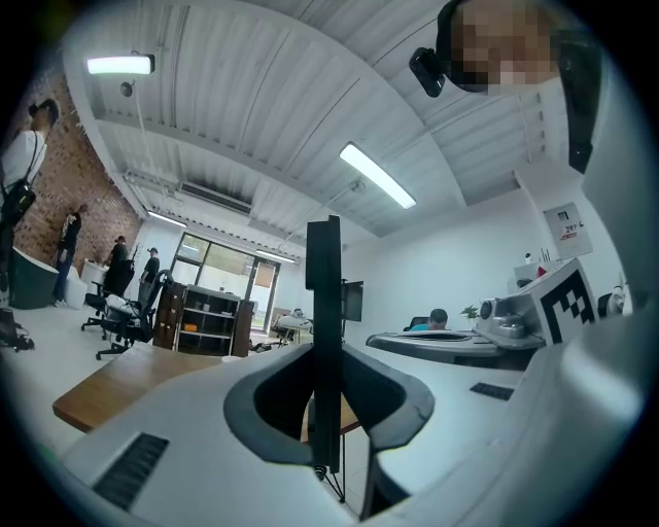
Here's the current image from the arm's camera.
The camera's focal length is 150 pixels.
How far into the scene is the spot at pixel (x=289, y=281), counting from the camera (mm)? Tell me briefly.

Measured from the camera, the spot at pixel (x=289, y=281) is 5426 millimeters away.

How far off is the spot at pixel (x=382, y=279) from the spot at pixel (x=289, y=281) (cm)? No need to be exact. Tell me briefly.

The spot at pixel (x=289, y=281) and the spot at pixel (x=382, y=279) are 359 centimeters apart.

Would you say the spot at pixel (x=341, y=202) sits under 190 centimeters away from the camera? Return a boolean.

False

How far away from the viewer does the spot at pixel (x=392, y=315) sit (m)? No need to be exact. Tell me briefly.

The distance from the camera to the spot at pixel (x=392, y=315) is 2.38 meters.

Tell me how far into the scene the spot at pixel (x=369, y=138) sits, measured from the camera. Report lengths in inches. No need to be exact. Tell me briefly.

Looking through the camera, the spot at pixel (x=369, y=138) is about 58 inches away.

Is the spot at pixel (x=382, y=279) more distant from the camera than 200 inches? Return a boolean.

False

